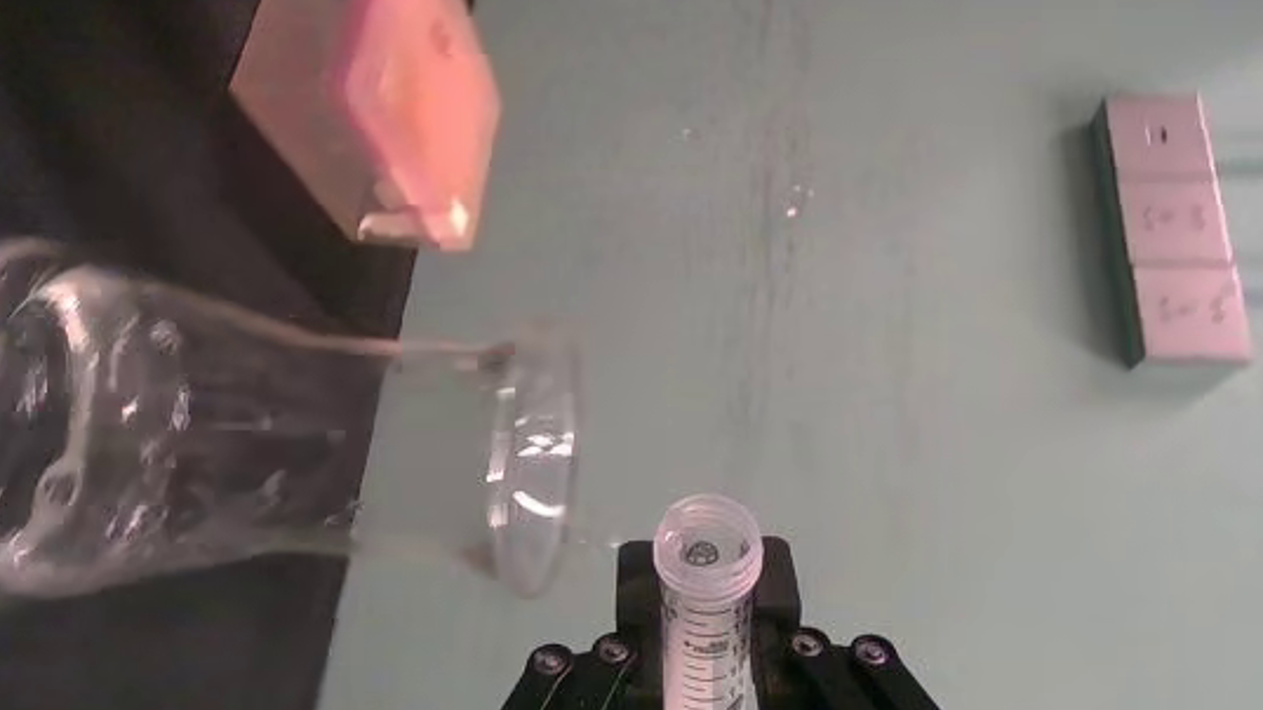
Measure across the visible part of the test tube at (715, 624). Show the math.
Physical size ≈ 1.3 cm
Edge pixels: (664, 624), (749, 624)
Apparent size = 749 − 664 = 85 px
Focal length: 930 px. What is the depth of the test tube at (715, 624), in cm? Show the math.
Depth = focal length × physical size / apparent size = 930 × 1.3 / 85 = 14.2 cm
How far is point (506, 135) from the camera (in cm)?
89.5
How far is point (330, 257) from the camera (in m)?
0.389
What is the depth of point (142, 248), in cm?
27.7
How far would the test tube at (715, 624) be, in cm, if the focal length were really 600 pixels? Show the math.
Depth = focal length × physical size / apparent size = 600 × 1.3 / 85 = 9.2 cm
